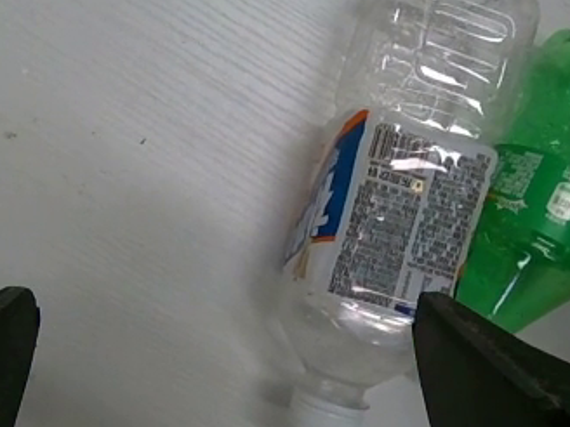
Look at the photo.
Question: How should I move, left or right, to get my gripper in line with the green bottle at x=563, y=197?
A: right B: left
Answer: A

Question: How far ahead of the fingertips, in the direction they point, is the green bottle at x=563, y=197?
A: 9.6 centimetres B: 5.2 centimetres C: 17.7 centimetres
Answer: A

